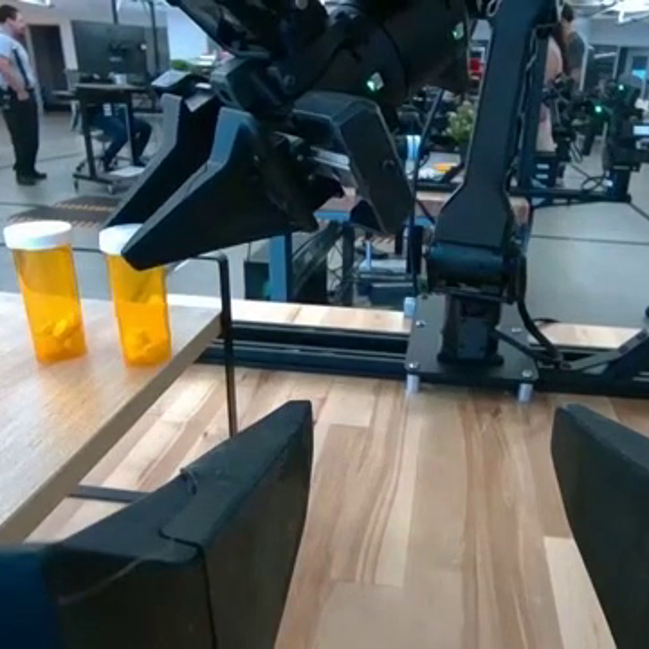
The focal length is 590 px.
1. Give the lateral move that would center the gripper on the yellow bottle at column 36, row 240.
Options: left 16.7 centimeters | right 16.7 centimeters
left 16.7 centimeters
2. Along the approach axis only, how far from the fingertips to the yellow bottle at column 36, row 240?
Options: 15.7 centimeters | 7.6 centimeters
15.7 centimeters
